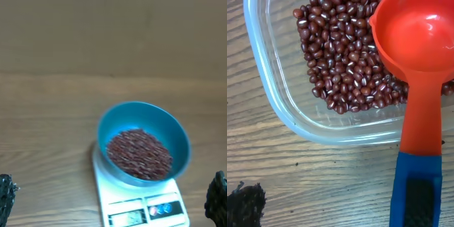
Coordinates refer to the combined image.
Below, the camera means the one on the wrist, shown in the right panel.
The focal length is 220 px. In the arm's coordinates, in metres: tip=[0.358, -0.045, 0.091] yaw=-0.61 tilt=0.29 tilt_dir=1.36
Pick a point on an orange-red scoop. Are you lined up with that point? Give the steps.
Orange-red scoop: at (430, 33)
Going straight down, the gripper lands at: (384, 141)
Gap right in the image ≈ 0.030 m
Gap up in the image ≈ 0.082 m
Image right, in the arm's axes = (cos(yaw), sin(yaw)) = (cos(-0.61), sin(-0.61)) = (0.820, -0.573)
Image up, in the arm's axes = (-sin(yaw), cos(yaw)) = (0.573, 0.820)
Move = gap right · image right + gap up · image up = 0.030 · (0.820, -0.573) + 0.082 · (0.573, 0.820) = (0.072, 0.050) m
Goal = tip + move = (0.358, -0.045) + (0.072, 0.050) = (0.430, 0.005) m
Length of the move = √(0.072² + 0.050²) = 0.088 m
Lined up (within 0.02 m)? 0.088 ≥ 0.02, so no
